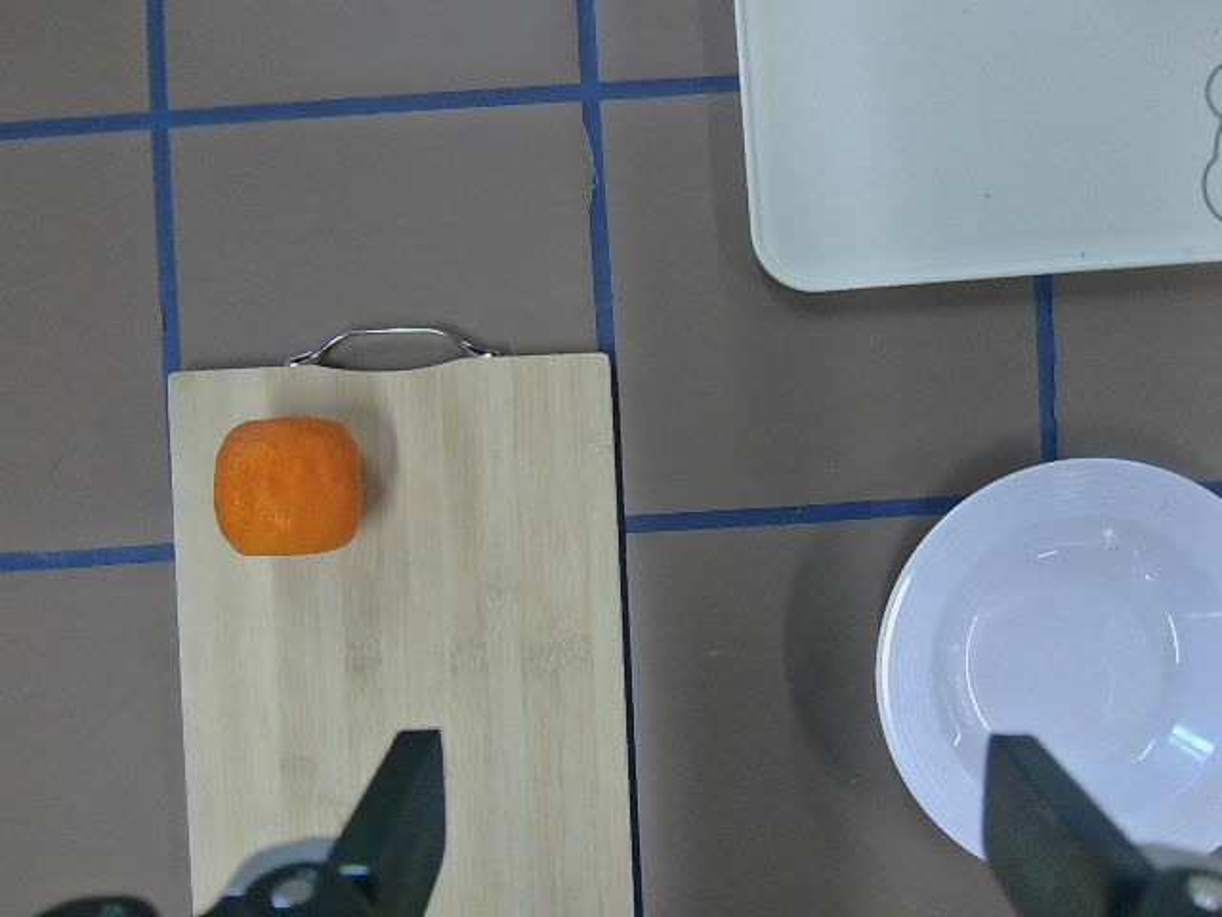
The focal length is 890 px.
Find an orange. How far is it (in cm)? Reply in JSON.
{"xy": [287, 482], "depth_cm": 41.2}
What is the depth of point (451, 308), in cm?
49.1
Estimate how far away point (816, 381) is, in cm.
48.7
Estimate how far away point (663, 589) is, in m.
0.489
